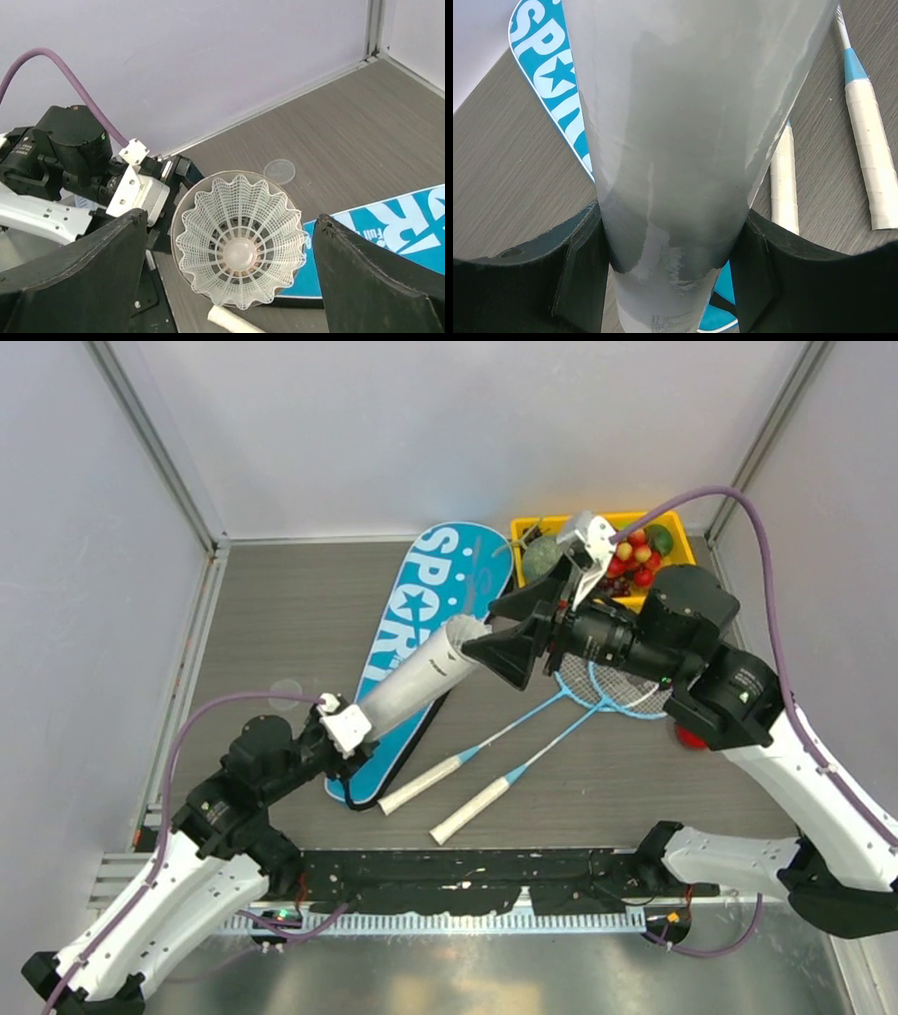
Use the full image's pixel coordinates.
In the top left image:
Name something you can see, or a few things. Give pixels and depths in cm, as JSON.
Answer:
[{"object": "white shuttlecock", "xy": [238, 251], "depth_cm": 18.3}]

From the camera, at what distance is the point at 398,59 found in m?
0.89

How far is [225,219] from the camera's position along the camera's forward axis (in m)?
0.18

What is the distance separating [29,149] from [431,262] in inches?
22.92

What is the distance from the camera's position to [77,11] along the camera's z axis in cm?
64.4

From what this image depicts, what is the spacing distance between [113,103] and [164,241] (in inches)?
19.53

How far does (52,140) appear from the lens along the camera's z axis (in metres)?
0.35

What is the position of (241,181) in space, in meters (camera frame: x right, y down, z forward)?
(0.010, 0.007, 0.179)

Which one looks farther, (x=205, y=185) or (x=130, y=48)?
(x=130, y=48)

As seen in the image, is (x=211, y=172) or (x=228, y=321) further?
(x=211, y=172)

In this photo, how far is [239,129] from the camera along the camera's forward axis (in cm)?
84.4

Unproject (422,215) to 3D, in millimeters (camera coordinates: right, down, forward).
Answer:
(337, 82, 579)

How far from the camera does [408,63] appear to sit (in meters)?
0.86

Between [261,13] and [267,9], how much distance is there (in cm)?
1.6

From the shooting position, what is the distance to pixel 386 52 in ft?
3.01

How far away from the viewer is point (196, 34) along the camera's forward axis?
0.75 metres

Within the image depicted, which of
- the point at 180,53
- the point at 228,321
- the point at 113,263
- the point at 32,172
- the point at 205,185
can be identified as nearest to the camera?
the point at 113,263

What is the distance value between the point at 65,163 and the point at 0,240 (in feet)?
1.85
